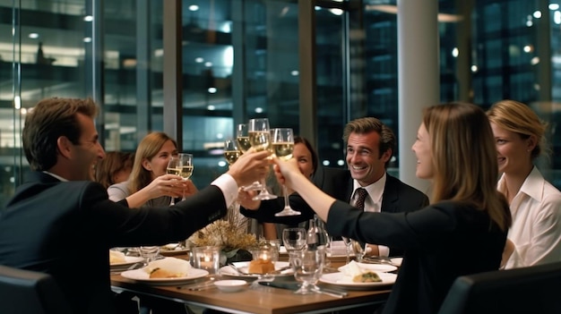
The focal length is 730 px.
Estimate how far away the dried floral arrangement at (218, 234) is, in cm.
316.4
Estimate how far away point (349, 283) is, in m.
2.623
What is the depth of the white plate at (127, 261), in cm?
324.2
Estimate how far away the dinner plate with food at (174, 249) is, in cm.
383.0
